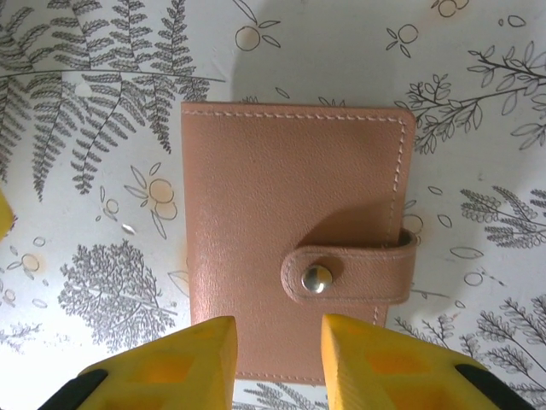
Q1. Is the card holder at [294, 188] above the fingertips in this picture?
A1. yes

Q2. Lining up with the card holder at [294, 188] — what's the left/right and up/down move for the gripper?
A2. 5 millimeters right / 32 millimeters up

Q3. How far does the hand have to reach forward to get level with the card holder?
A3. 27 millimeters

